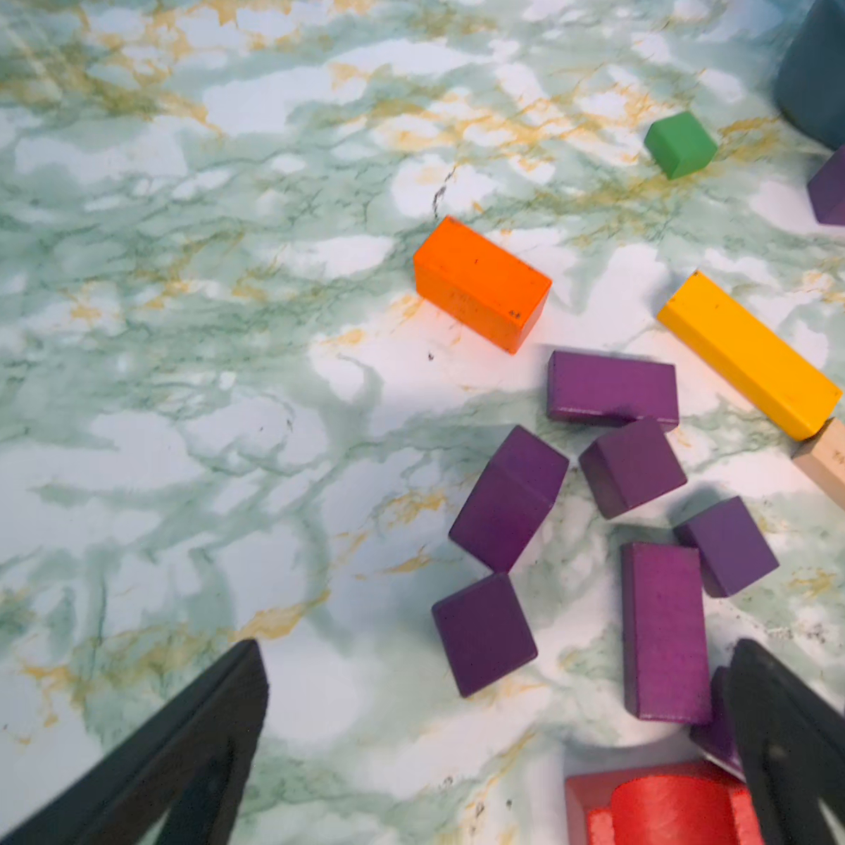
Suppose the orange block located at (475, 279) stays put and the yellow bar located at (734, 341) is blown away from it. Would the yellow bar drift to the right in the photo?

Yes

Suppose the orange block located at (475, 279) gets towed away from the yellow bar. Which side of the orange block located at (475, 279) is at the back, left or right?

Right

Which side of the photo, top or bottom, should a crop start from so that the orange block located at (475, 279) disappears before the long purple brick located at (668, 693)?

Top

Where should a robot be, left or right of the purple cube located at (630, 465), to pull it away from the side edge of the picture it's nearest?

Left

Gust hitting the purple cube located at (630, 465) on its outward-facing side: would it move left or right in the photo?

Left

